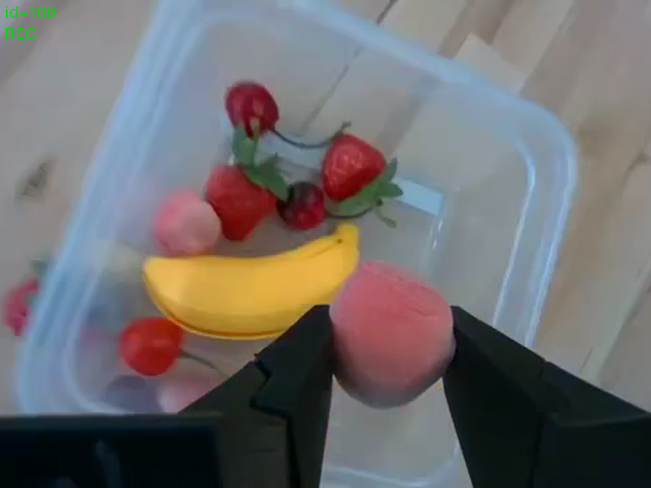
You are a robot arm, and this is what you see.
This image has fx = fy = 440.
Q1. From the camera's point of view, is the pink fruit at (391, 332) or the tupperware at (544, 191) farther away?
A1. tupperware

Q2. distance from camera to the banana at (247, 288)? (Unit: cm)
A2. 16

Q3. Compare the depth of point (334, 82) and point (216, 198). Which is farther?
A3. point (334, 82)

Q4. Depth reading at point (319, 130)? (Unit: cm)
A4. 21

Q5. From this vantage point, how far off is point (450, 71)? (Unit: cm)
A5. 23

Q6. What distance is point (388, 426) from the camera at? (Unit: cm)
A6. 21

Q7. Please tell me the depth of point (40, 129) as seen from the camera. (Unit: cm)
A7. 19

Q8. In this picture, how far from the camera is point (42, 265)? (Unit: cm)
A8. 18

